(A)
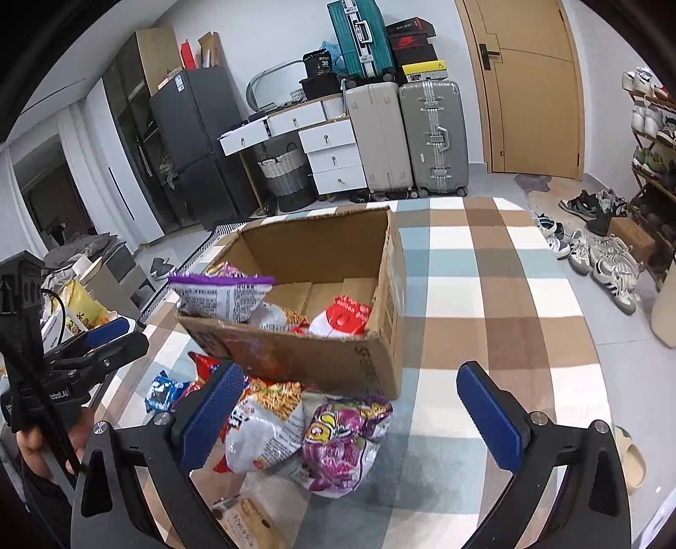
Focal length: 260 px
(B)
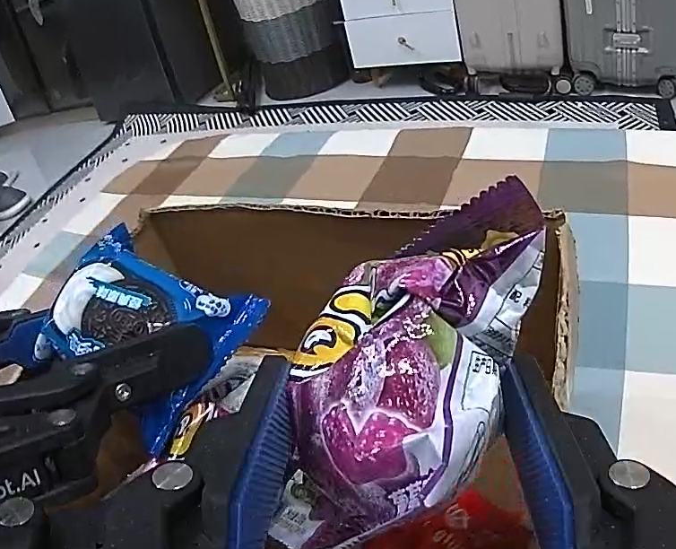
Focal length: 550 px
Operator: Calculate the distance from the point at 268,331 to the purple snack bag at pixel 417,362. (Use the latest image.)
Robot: The estimated distance from the purple snack bag at pixel 417,362 to the point at 268,331 is 19.6 cm.
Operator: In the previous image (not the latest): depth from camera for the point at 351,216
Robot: The distance between the lens and the point at 351,216 is 26.3 cm.
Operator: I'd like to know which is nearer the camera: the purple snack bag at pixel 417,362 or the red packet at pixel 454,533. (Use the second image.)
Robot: Comparing the purple snack bag at pixel 417,362 with the red packet at pixel 454,533, the nearer to the camera is the purple snack bag.
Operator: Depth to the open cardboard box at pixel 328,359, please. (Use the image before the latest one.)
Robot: The distance from the camera to the open cardboard box at pixel 328,359 is 17.1 cm.
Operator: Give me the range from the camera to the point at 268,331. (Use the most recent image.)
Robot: The distance from the camera to the point at 268,331 is 29.1 cm.
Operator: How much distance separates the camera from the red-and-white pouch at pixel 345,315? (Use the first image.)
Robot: Relative to the camera, the red-and-white pouch at pixel 345,315 sits at a depth of 21.8 cm.
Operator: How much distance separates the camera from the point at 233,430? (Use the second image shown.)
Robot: Relative to the camera, the point at 233,430 sits at a depth of 9.2 cm.
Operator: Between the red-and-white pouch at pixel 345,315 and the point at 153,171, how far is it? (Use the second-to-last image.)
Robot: Straight-line distance, the point at 153,171 to the red-and-white pouch at pixel 345,315: 282.7 cm.
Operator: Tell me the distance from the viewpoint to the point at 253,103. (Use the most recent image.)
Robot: The point at 253,103 lies at roughly 183.9 cm from the camera.
